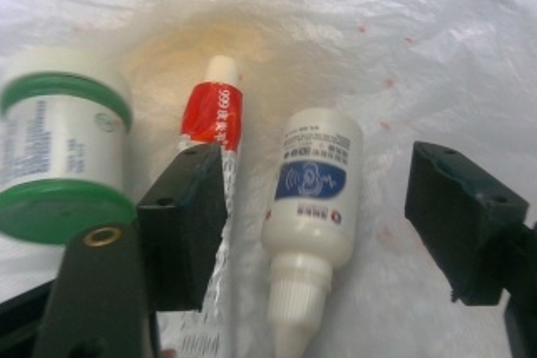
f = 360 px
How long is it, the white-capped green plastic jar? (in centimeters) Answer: 6.1
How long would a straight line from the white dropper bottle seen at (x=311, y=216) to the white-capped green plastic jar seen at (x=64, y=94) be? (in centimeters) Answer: 8.6
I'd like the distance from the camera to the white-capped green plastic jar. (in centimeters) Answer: 11.2
